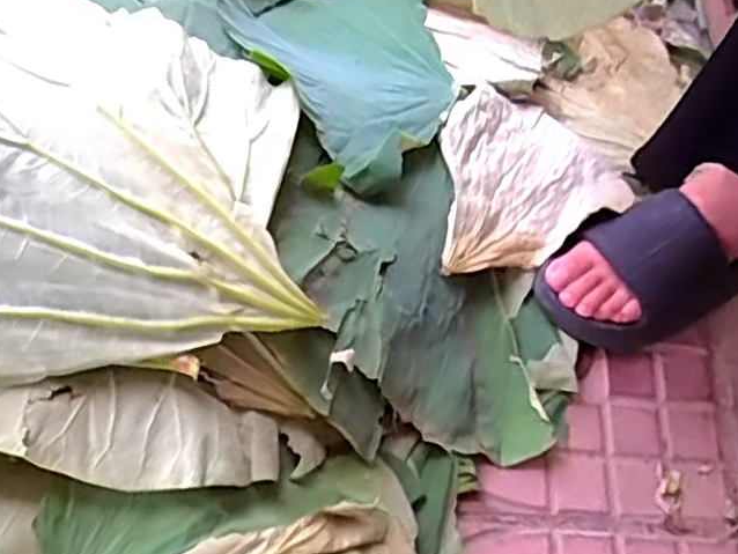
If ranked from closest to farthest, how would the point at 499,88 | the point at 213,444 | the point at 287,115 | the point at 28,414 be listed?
the point at 28,414, the point at 213,444, the point at 287,115, the point at 499,88

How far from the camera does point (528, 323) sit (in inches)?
27.29

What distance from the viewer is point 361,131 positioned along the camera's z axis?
66.6cm

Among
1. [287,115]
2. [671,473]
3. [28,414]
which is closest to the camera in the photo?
[28,414]

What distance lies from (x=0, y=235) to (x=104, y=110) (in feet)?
0.352

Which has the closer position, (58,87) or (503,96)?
(58,87)

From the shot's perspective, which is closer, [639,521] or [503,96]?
[639,521]

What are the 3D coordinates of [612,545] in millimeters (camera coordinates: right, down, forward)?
(191, 210, 634)

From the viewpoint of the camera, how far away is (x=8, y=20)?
0.503 meters

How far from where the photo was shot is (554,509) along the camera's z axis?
2.118 feet

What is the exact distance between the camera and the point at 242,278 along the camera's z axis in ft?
1.623

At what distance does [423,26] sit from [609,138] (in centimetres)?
22.8

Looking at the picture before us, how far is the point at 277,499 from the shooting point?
0.517 m

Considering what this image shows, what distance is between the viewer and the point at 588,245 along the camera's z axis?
687mm

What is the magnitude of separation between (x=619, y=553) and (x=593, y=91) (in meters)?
0.455

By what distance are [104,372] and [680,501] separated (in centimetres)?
46.9

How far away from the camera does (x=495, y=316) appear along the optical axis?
68.9 centimetres

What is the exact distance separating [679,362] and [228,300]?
0.425 metres

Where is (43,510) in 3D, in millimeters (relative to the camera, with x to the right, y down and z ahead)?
(-180, 129, 440)

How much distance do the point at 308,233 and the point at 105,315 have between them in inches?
6.70

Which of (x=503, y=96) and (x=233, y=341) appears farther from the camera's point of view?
(x=503, y=96)

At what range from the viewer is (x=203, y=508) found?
0.463m

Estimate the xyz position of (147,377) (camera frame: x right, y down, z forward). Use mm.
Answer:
(-129, 59, 465)
